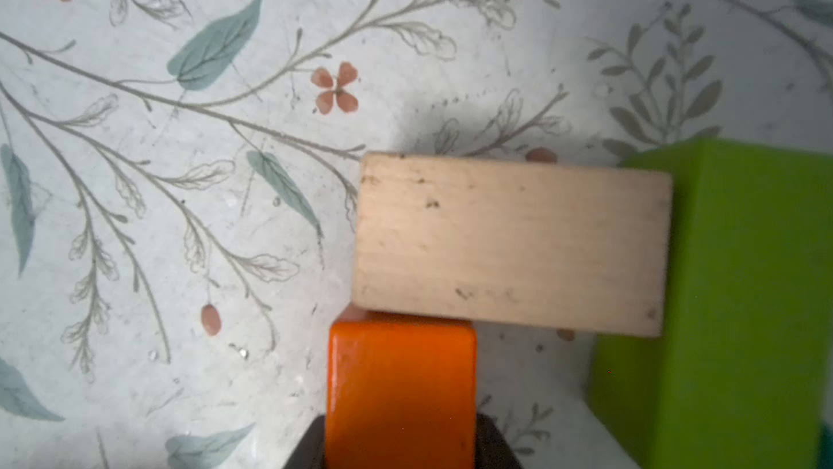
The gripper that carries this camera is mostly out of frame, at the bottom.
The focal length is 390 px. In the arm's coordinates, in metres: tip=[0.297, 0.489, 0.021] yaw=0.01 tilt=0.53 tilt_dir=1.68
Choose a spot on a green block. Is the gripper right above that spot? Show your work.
Green block: pixel (725, 316)
Going straight down, the gripper lands at: (407, 439)
Error right in the picture ~ 0.059 m
Error up in the picture ~ 0.033 m
Picture right, in the arm's axes = (cos(yaw), sin(yaw)) = (cos(0.01), sin(0.01)) = (1.000, 0.010)
Picture up, in the arm's axes = (-sin(yaw), cos(yaw)) = (-0.010, 1.000)
Move = error right * picture right + error up * picture up = 0.059 * (1.000, 0.010) + 0.033 * (-0.010, 1.000) = (0.059, 0.034) m
Target = tip + move = (0.297, 0.489) + (0.059, 0.034) = (0.356, 0.523) m
Distance to move = sqrt(0.059**2 + 0.034**2) = 0.068 m
Lined up (within 0.02 m)? 0.068 >= 0.02, so no
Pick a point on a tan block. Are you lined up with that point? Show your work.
Tan block: pixel (510, 241)
Going straight down, the gripper lands at: (407, 439)
Error right in the picture ~ 0.019 m
Error up in the picture ~ 0.046 m
Picture right, in the arm's axes = (cos(yaw), sin(yaw)) = (cos(0.01), sin(0.01)) = (1.000, 0.010)
Picture up, in the arm's axes = (-sin(yaw), cos(yaw)) = (-0.010, 1.000)
Move = error right * picture right + error up * picture up = 0.019 * (1.000, 0.010) + 0.046 * (-0.010, 1.000) = (0.019, 0.046) m
Target = tip + move = (0.297, 0.489) + (0.019, 0.046) = (0.316, 0.535) m
Distance to move = sqrt(0.019**2 + 0.046**2) = 0.050 m
Lined up (within 0.02 m)? 0.050 >= 0.02, so no
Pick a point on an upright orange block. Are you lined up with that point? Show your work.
Upright orange block: pixel (400, 419)
Going straight down, the gripper lands at: (407, 439)
Error right in the picture ~ -0.001 m
Error up in the picture ~ 0.013 m
Picture right, in the arm's axes = (cos(yaw), sin(yaw)) = (cos(0.01), sin(0.01)) = (1.000, 0.010)
Picture up, in the arm's axes = (-sin(yaw), cos(yaw)) = (-0.010, 1.000)
Move = error right * picture right + error up * picture up = -0.001 * (1.000, 0.010) + 0.013 * (-0.010, 1.000) = (-0.001, 0.013) m
Target = tip + move = (0.297, 0.489) + (-0.001, 0.013) = (0.296, 0.502) m
Distance to move = sqrt((-0.001)**2 + 0.013**2) = 0.013 m
Lined up (within 0.02 m)? 0.013 < 0.02, so yes
